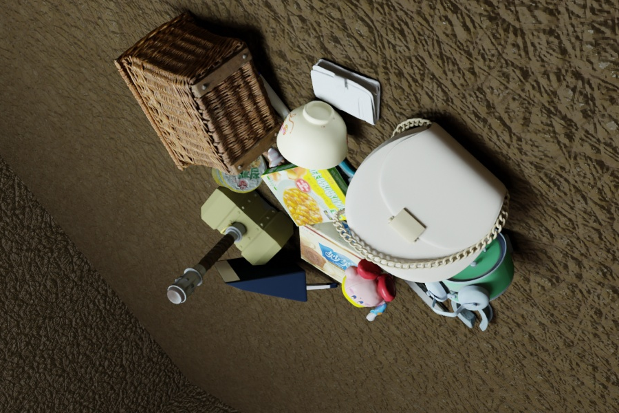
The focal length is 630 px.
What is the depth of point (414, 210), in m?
0.878
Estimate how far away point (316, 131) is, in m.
0.976
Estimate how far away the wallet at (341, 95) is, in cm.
97.2
